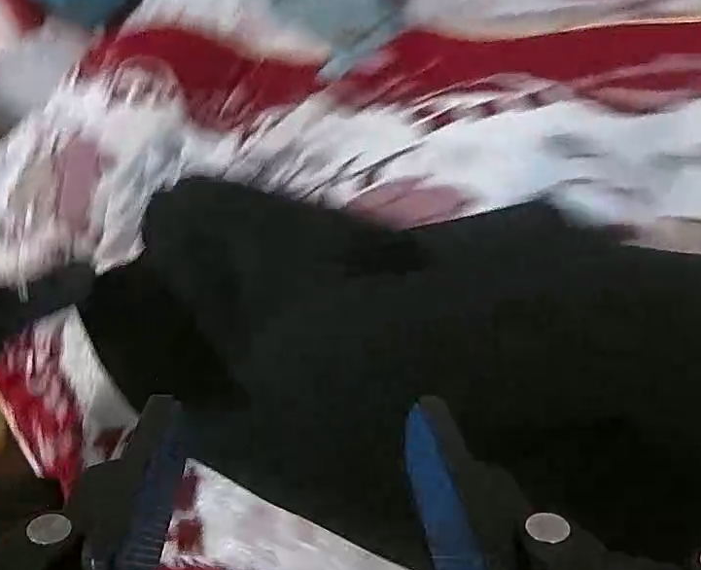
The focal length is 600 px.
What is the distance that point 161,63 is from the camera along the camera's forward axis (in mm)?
697

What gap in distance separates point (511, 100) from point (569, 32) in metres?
0.104

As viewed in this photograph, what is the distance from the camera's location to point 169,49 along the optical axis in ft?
2.317

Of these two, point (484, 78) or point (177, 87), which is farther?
point (177, 87)

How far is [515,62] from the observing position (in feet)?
1.340

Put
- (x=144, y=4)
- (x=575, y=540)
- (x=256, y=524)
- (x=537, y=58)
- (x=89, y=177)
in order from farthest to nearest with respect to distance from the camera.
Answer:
1. (x=144, y=4)
2. (x=89, y=177)
3. (x=537, y=58)
4. (x=256, y=524)
5. (x=575, y=540)

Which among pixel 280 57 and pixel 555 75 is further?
pixel 280 57

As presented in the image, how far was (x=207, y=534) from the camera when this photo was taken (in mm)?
262

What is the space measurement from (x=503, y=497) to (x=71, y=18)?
132.8cm

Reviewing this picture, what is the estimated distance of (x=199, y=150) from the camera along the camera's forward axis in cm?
65.4

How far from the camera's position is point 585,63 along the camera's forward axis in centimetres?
35.9

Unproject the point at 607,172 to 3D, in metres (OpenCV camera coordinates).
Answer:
(0.128, -0.054, 0.274)

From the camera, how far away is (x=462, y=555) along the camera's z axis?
3.33 inches

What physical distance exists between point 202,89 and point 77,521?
68.4cm

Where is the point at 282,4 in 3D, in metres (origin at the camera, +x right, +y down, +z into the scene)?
(-0.073, -0.322, 0.634)

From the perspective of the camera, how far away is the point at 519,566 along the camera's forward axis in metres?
0.076

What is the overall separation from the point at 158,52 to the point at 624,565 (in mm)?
774

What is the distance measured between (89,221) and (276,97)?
25.4 centimetres

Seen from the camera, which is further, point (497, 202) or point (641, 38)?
point (641, 38)

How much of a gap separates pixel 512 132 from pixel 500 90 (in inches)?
2.45

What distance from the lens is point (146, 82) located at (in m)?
0.685

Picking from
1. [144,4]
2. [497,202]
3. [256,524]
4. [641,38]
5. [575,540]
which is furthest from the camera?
[144,4]

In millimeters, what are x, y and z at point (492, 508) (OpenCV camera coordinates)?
(23, 35, 88)
